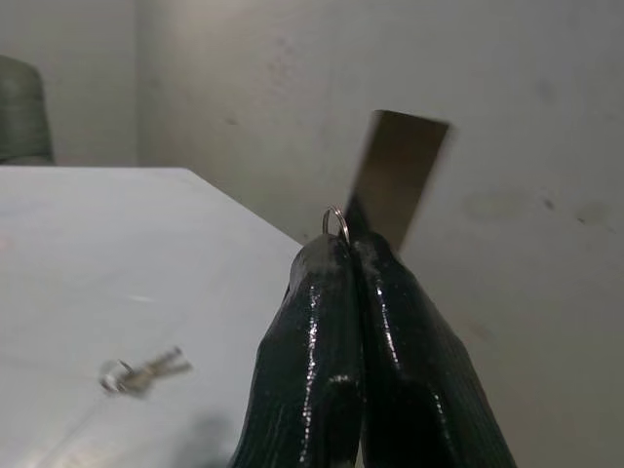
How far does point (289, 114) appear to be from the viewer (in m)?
0.866

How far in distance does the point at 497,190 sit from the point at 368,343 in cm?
48.6

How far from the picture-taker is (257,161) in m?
0.964

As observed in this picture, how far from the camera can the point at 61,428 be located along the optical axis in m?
0.262

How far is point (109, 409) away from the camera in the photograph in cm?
28.0

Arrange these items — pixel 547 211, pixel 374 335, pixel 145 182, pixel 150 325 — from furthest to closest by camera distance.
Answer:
1. pixel 145 182
2. pixel 547 211
3. pixel 150 325
4. pixel 374 335

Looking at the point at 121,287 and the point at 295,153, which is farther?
the point at 295,153

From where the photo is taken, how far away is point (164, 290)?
43.6 centimetres

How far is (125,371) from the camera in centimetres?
31.3

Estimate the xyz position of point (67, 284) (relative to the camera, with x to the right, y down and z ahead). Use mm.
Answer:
(-258, 58, 421)

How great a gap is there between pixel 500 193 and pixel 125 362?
1.465ft

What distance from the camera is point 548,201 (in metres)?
0.447

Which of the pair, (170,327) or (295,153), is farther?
(295,153)

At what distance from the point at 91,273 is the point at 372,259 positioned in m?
0.451

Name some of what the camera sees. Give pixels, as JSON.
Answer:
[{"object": "key ring", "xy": [334, 221]}]

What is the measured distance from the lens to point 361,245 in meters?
0.087

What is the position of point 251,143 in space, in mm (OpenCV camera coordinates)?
(-147, -211, 981)
